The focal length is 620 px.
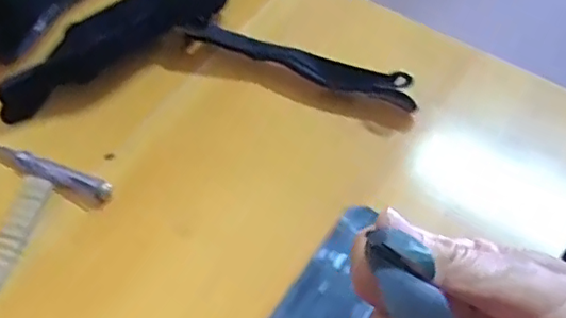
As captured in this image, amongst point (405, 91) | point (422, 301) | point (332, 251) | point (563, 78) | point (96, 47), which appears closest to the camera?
point (422, 301)

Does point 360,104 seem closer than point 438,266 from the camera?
No

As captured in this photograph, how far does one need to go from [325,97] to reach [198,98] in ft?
0.333

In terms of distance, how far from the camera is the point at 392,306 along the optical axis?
214 mm

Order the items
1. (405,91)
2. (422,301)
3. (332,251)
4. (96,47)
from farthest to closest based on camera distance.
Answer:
(96,47), (405,91), (332,251), (422,301)

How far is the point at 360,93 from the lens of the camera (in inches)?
17.99

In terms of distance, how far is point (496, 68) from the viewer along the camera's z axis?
48.9cm

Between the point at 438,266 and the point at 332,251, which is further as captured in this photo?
the point at 332,251

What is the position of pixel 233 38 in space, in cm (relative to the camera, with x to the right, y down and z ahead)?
(-3.9, -9.6, 49.0)

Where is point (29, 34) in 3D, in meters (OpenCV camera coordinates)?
(-0.219, -0.108, 0.536)

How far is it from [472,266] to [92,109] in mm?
353

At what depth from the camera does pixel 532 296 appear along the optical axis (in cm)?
21.4

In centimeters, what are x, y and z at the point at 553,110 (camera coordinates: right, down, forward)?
(21.2, -3.8, 47.8)

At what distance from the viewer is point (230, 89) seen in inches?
19.06

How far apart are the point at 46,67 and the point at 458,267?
1.218ft

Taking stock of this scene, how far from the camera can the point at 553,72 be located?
5.961 feet

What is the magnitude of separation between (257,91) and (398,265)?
28.4 centimetres

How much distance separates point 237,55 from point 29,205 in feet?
0.614

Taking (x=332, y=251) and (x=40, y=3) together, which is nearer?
(x=332, y=251)

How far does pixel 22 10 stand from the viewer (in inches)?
20.74

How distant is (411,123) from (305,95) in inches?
3.24

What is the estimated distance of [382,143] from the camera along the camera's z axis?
0.461 metres

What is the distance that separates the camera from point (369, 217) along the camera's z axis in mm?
417
